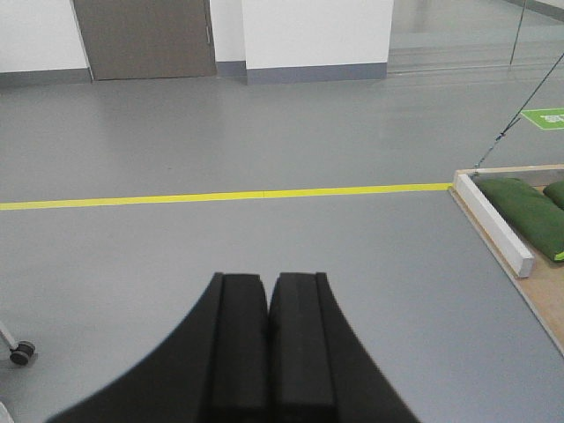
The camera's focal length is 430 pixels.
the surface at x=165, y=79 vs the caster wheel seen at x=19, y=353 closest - the caster wheel seen at x=19, y=353
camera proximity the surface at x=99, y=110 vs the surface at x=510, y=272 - the surface at x=510, y=272
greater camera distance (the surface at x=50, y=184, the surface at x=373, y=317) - the surface at x=50, y=184
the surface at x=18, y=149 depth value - 2.33 m
